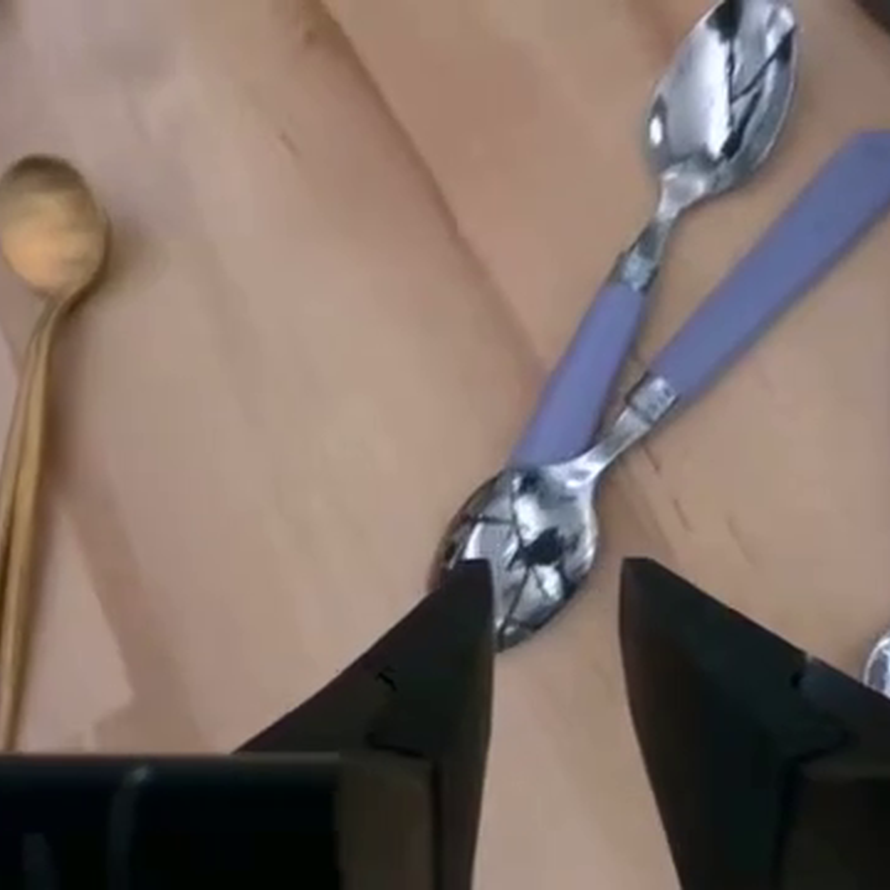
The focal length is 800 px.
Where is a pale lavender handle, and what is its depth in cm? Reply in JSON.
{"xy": [861, 181], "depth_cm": 19.7}
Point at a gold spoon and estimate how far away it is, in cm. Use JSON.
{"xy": [48, 221], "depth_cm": 22.8}
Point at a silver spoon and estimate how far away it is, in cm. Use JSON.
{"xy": [522, 527], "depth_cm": 19.3}
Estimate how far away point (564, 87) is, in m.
0.224
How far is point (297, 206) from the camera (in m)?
0.234
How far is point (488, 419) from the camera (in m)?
0.207
